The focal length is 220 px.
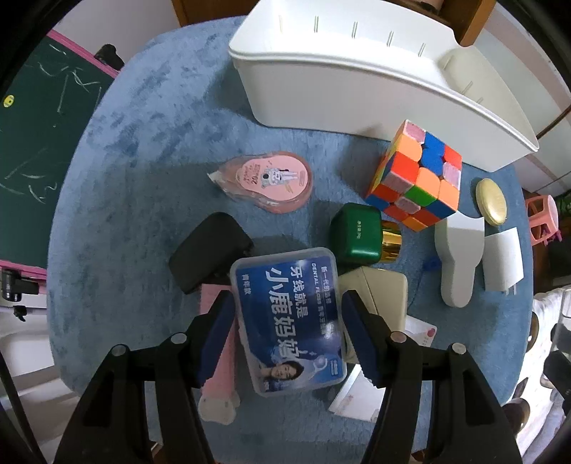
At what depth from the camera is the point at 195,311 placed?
147mm

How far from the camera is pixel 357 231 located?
4.82 inches

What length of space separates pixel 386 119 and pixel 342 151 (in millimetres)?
48

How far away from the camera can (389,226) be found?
132 mm

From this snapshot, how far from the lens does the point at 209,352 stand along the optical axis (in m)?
0.074

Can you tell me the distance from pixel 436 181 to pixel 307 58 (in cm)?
10.9

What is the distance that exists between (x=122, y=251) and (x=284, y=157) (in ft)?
0.530

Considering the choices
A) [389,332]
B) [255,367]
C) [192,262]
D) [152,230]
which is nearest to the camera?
[389,332]

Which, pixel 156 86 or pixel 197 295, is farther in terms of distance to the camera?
pixel 156 86

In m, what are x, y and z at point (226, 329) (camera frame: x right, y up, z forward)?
(-0.029, -0.044, 0.097)

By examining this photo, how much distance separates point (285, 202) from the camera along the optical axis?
14.9 cm

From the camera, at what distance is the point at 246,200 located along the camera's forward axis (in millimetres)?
158

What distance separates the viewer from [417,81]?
9.5 cm

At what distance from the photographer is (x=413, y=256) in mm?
154

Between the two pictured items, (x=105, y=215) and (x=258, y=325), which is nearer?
(x=258, y=325)

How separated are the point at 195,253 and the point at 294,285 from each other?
0.068 metres

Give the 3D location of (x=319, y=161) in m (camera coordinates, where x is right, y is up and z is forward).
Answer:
(0.027, 0.063, 0.170)
